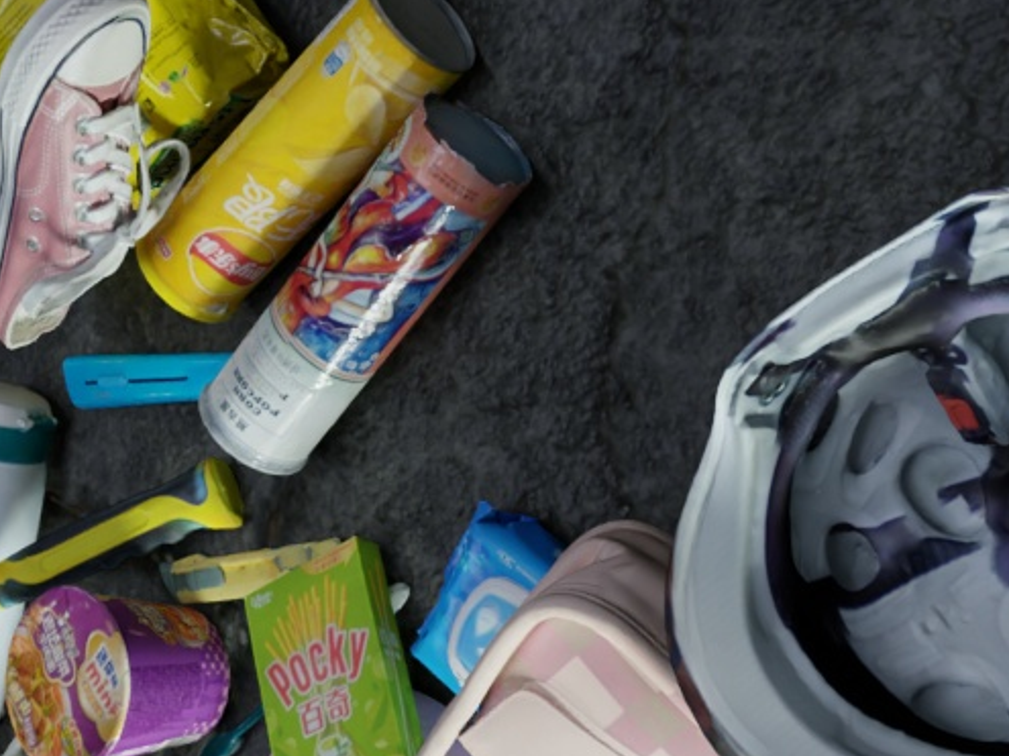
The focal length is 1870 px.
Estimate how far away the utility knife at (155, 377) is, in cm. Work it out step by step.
Edges: (61, 372), (222, 369)
Actual size across the line of sight ≈ 9.7 cm
Size in the image = √((222 − 61)² + (372 − 369)²) = 161 px
Depth = focal length × actual size ÷ size in the image = 1870 × 9.7 ÷ 161 = 112.7 cm
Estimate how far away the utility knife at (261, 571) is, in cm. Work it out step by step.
Edges: (159, 566), (346, 545)
Actual size across the line of sight ≈ 11.0 cm
Size in the image = √((346 − 159)² + (566 − 545)²) = 188 px
Depth = focal length × actual size ÷ size in the image = 1870 × 11.0 ÷ 188 = 109.4 cm
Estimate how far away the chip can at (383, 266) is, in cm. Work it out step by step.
Edges: (492, 120), (228, 452)
Actual size across the line of sight ≈ 22.3 cm
Size in the image = √((492 − 228)² + (452 − 120)²) = 424 px
Depth = focal length × actual size ÷ size in the image = 1870 × 22.3 ÷ 424 = 98.4 cm
